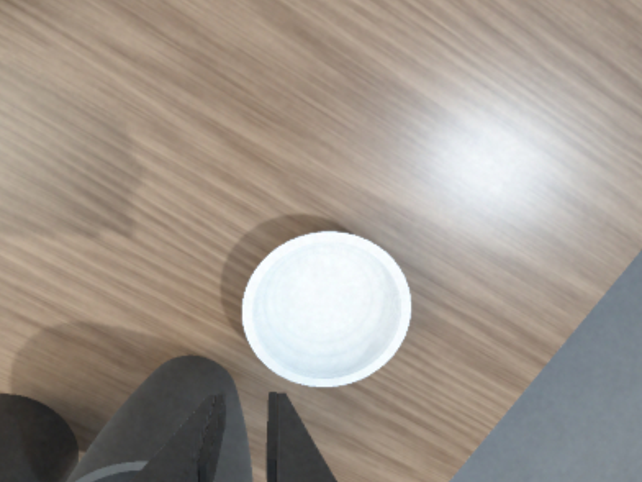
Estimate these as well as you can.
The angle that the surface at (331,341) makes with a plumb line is 48 deg.
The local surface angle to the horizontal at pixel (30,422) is 85 deg.
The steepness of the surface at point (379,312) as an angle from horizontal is 48 deg.
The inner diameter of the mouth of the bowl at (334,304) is 0.08m.
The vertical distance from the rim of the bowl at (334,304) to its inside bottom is 0.02m.
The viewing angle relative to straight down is 18 deg.
